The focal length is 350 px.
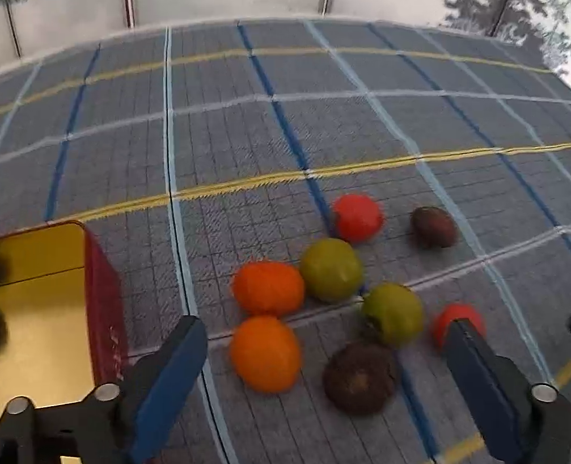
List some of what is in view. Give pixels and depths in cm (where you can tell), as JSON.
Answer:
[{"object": "dark wrinkled fruit", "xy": [359, 378], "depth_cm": 15.5}, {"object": "tin", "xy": [40, 386]}]

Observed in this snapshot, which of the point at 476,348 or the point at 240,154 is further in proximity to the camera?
the point at 240,154

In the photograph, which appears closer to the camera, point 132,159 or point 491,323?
point 491,323

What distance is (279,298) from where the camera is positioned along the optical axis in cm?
17.4

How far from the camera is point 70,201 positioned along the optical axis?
0.767 feet

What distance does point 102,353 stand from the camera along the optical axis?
0.442 feet

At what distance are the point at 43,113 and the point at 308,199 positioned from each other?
0.309 metres

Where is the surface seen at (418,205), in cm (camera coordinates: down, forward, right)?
(-2.0, 25.4, 10.2)

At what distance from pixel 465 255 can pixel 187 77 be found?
0.321m

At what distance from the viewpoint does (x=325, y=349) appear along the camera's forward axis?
0.611 ft

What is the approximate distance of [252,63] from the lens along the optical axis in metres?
0.364

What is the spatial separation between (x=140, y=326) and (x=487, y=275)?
0.234 metres

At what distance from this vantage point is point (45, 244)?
0.559ft

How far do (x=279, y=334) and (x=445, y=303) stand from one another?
11.5 centimetres

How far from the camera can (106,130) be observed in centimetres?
28.4

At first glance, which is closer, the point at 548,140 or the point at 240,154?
the point at 240,154

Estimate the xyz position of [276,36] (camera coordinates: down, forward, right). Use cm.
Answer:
(-26.1, 41.6, -1.7)

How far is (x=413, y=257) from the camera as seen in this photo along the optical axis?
226mm
